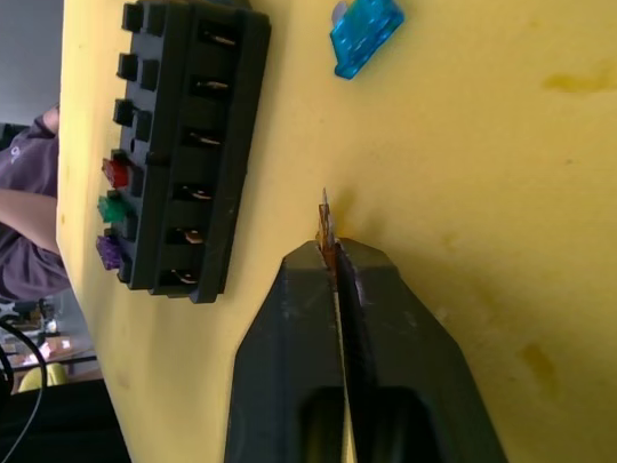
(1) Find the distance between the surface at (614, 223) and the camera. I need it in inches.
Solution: 2.5 inches
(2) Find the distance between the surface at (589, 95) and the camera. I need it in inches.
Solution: 2.6 inches
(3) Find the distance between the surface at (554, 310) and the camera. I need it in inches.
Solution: 2.8 inches
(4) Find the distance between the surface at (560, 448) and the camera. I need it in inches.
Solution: 2.8 inches
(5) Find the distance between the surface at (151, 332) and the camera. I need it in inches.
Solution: 8.8 inches
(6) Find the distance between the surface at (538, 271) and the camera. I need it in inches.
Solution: 2.8 inches
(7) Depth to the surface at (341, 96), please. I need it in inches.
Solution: 4.1 inches
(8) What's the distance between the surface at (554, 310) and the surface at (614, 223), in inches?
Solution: 0.6 inches
